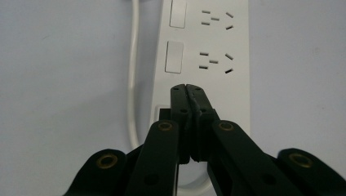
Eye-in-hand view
width (the rocker switch seen at (174, 57)) (inches) = 0.6
the rocker switch seen at (174, 57) z distance from camera (inches) = 6.1
the power strip seen at (237, 82) to the rocker switch seen at (174, 57) straight line (inches) = 2.3
